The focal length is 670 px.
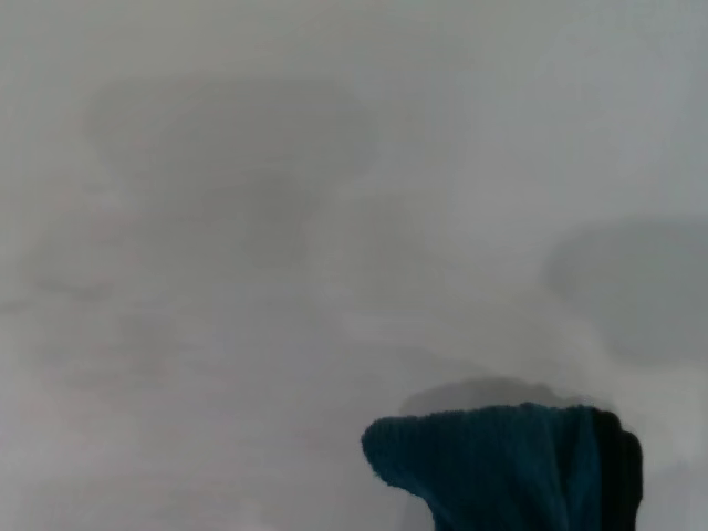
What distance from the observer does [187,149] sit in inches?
10.05

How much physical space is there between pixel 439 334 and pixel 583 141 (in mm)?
91

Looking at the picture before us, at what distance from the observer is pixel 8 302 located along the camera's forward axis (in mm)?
257

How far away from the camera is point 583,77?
25.4 centimetres

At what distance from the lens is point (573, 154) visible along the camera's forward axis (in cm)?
25.3

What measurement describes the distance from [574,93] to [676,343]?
0.100 m

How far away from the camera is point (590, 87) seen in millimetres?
254

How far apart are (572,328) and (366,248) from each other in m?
0.082

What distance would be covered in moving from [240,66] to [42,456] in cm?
16.5

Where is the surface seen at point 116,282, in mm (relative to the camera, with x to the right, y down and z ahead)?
(-93, 6, 256)

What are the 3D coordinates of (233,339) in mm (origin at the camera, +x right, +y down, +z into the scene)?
(-48, 27, 254)

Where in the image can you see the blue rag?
(503, 464)

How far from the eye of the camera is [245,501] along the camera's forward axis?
0.830 ft

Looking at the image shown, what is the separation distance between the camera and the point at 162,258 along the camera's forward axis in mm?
255

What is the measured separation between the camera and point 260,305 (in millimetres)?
254
